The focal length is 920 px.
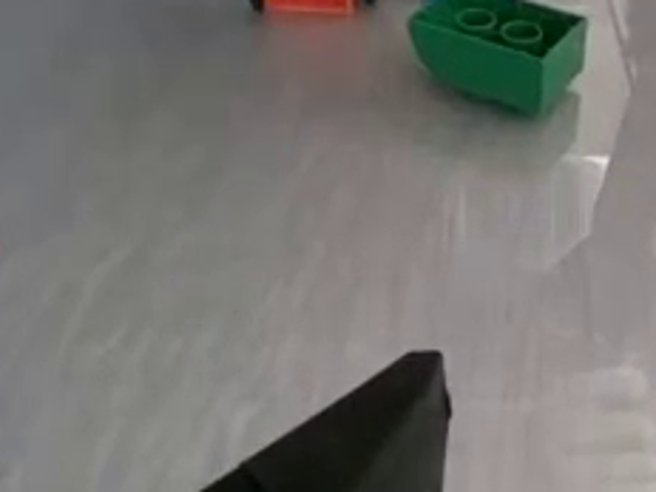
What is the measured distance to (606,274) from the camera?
22.9 cm

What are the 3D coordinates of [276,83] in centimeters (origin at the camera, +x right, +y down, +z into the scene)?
(-1.5, -5.2, 31.0)

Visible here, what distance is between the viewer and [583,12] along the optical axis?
0.334m

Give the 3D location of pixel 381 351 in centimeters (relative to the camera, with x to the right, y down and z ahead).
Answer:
(1.3, 2.4, 21.9)

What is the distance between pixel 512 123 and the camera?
283 mm

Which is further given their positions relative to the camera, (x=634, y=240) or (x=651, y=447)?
(x=634, y=240)

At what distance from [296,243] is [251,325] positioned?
30mm

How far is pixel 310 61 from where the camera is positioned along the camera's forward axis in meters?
0.319

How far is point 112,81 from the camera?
0.318 meters

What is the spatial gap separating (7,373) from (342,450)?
0.164 m

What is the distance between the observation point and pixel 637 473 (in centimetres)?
18.5

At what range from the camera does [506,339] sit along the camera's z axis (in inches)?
8.52

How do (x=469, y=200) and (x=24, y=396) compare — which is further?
(x=469, y=200)

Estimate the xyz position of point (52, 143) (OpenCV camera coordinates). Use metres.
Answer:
(-0.077, -0.030, 0.294)

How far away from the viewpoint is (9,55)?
335 millimetres

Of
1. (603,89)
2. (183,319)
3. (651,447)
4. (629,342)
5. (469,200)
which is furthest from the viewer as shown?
(603,89)

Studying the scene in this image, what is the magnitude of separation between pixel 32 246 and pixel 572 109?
0.159 metres

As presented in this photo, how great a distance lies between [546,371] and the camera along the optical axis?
0.683 feet

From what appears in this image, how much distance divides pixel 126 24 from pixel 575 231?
18.4cm

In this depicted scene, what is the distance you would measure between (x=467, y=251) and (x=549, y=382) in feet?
0.159

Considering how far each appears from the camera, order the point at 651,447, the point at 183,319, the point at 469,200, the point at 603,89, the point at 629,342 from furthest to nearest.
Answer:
the point at 603,89, the point at 469,200, the point at 183,319, the point at 629,342, the point at 651,447

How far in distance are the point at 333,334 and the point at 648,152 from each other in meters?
0.114

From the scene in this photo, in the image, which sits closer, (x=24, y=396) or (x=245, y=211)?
(x=24, y=396)
